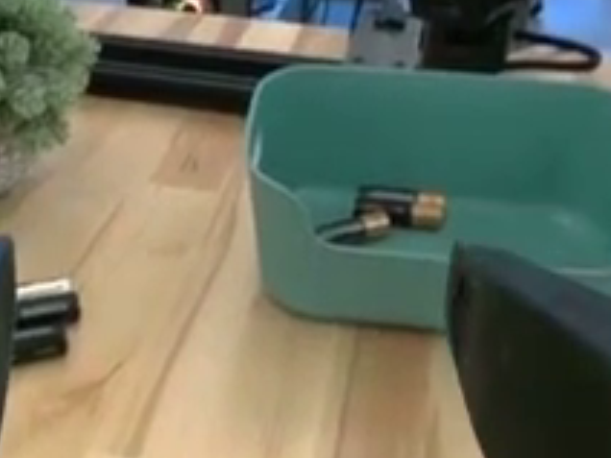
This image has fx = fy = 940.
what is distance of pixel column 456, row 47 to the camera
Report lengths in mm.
622mm
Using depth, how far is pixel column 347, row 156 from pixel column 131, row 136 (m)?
0.15m
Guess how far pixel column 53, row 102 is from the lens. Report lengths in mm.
476mm
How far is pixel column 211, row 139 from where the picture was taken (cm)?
62cm
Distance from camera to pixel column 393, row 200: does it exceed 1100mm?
nope
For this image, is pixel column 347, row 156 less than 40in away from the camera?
yep
